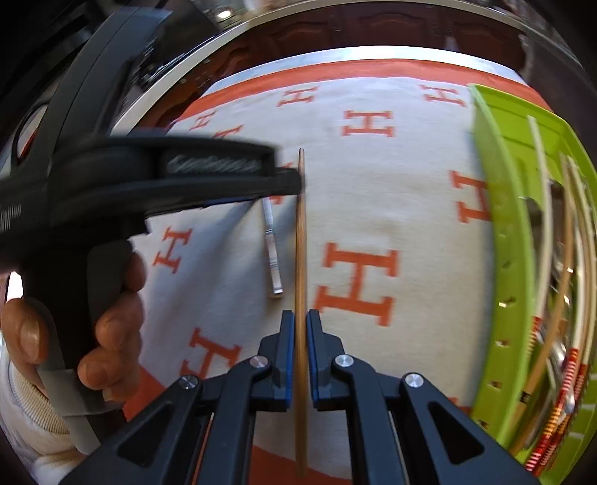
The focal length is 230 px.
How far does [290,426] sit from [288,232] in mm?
127

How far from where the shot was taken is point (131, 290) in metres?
0.080

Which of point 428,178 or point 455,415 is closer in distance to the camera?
point 455,415

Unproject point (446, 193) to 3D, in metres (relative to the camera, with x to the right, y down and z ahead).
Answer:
(0.102, -0.044, 0.129)

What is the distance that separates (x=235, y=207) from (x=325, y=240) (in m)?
0.088

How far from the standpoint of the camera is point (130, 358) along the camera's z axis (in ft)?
0.244

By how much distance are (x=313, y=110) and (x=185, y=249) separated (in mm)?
193

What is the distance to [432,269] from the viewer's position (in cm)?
11.7

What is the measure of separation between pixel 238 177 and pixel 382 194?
0.108 metres

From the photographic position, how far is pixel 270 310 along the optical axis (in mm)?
141

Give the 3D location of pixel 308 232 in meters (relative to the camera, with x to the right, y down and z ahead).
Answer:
(0.006, -0.016, 0.153)

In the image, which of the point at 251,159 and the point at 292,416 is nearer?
the point at 251,159

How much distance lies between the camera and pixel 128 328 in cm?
7.4

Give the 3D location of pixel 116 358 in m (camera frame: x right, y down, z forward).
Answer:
(-0.079, 0.044, 0.068)

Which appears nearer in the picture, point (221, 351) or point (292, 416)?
point (292, 416)

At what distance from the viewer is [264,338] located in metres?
0.097

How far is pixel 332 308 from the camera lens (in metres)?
0.128

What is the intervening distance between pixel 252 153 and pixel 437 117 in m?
0.192

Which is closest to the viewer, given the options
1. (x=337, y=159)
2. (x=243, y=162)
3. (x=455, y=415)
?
(x=455, y=415)

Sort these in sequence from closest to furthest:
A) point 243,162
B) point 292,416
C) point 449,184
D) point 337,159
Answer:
point 243,162 → point 292,416 → point 449,184 → point 337,159

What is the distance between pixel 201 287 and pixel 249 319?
5.3 cm

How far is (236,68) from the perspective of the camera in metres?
0.563

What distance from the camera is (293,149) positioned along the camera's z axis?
192 mm
